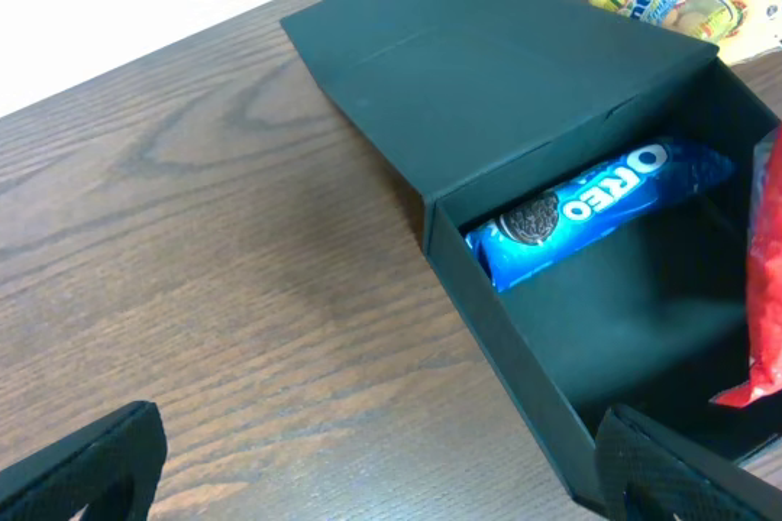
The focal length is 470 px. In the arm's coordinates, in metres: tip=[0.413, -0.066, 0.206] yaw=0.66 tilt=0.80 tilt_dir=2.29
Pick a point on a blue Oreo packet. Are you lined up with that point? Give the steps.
Blue Oreo packet: at (637, 183)
Where the gripper would land, going straight down: (391, 429)
Gap right in the picture ≈ 0.156 m
Gap up in the picture ≈ 0.147 m
Picture right, in the arm's axes = (cos(yaw), sin(yaw)) = (cos(0.66), sin(0.66)) = (0.790, 0.613)
Picture up, in the arm's axes = (-sin(yaw), cos(yaw)) = (-0.613, 0.790)
Move = gap right * picture right + gap up * picture up = 0.156 * (0.790, 0.613) + 0.147 * (-0.613, 0.790) = (0.033, 0.212) m
Target = tip + move = (0.413, -0.066) + (0.033, 0.212) = (0.446, 0.146) m
Length of the move = sqrt(0.033^2 + 0.212^2) = 0.215 m
Lined up (within 0.02 m)? 0.215 >= 0.02, so no
